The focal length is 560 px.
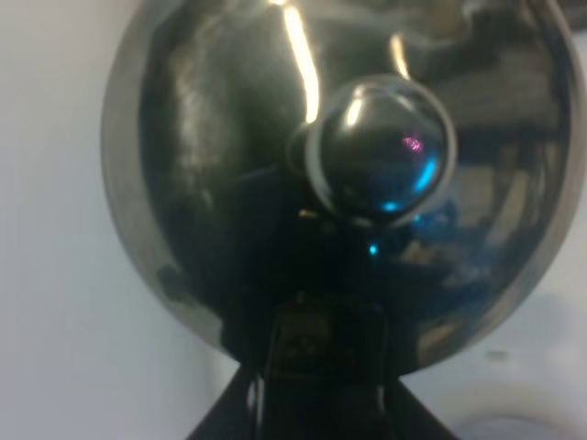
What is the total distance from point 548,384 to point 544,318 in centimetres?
3.5

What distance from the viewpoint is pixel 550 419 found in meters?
0.29

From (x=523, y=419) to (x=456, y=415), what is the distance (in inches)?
1.49

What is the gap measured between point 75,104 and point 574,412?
300 mm

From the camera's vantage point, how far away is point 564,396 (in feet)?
0.92

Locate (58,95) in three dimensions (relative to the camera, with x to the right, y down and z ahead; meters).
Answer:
(-0.125, -0.065, 0.300)

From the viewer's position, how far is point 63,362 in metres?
0.32

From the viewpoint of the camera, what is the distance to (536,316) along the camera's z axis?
284mm

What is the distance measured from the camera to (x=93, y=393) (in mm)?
317

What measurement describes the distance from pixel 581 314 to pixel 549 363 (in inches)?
1.22

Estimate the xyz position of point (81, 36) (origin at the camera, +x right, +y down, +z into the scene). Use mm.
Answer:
(-111, -95, 295)

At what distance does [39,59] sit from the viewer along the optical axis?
29.9 cm

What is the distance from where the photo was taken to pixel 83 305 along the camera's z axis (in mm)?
312

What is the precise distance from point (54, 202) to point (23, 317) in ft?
0.22

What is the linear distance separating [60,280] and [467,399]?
23.6cm

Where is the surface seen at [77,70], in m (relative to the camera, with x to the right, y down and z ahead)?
(-0.113, -0.078, 0.297)

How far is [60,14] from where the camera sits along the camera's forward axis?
29.7 cm

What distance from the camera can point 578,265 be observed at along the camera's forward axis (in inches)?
10.51
